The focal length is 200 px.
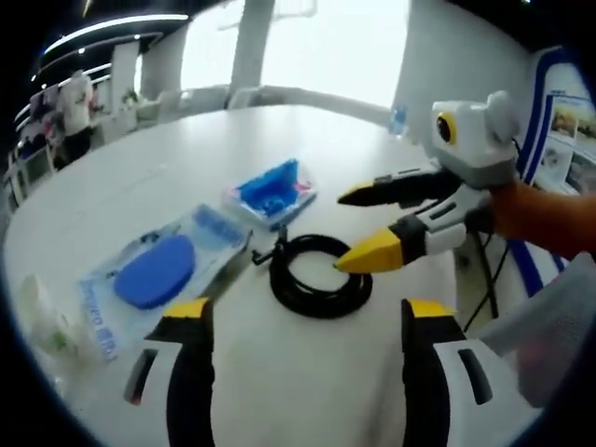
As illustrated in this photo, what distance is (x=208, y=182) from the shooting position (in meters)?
0.317

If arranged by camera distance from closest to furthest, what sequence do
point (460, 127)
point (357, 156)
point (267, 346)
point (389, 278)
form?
1. point (460, 127)
2. point (267, 346)
3. point (389, 278)
4. point (357, 156)

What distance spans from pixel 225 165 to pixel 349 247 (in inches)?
11.97

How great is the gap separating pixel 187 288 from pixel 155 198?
0.201 meters

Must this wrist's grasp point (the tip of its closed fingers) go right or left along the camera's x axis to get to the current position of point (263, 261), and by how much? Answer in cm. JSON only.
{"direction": "left", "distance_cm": 4.1}

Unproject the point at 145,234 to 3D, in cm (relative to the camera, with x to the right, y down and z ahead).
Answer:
(-20.7, 2.0, 19.2)

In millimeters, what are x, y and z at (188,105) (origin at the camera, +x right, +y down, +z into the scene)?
(-1474, -1414, 1857)

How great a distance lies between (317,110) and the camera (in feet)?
4.904

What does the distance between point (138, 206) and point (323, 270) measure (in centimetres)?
30.2

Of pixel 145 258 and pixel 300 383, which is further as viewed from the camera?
pixel 145 258

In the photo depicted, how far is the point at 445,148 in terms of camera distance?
133 millimetres

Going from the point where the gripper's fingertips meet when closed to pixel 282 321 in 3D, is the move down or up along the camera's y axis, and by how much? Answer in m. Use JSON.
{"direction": "down", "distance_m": 0.041}

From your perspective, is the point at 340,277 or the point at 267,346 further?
the point at 340,277

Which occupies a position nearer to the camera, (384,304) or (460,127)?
(460,127)

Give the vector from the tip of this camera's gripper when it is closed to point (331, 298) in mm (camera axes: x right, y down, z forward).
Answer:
(27, 24, 48)

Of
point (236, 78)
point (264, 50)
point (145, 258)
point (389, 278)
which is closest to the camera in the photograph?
point (145, 258)

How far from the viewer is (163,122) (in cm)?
174.6

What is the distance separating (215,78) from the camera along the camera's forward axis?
2501 millimetres

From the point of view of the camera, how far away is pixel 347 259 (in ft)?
0.439

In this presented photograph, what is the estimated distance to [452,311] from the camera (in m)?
0.175

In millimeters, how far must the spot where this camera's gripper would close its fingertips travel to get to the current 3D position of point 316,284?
74

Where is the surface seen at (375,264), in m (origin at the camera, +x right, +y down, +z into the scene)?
(0.047, 0.031, 0.126)

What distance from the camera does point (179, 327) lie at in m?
0.068

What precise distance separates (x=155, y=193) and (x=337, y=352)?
0.355 meters

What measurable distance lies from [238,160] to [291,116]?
74.6 cm

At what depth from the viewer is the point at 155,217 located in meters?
0.225
